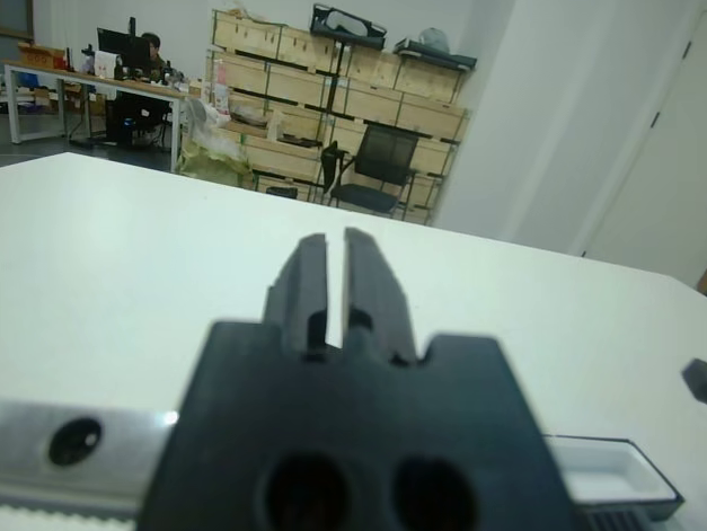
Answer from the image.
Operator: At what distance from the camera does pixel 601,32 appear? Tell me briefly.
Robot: Approximately 2.11 meters.
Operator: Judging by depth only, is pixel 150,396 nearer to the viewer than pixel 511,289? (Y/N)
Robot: Y.
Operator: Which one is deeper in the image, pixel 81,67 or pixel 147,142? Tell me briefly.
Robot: Pixel 147,142.
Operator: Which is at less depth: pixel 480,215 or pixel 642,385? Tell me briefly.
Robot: Pretty sure it's pixel 642,385.
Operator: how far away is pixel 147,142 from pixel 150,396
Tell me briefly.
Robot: It's about 4.15 meters.
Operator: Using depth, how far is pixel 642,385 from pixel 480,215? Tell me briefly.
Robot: Around 2.44 meters, point to point.
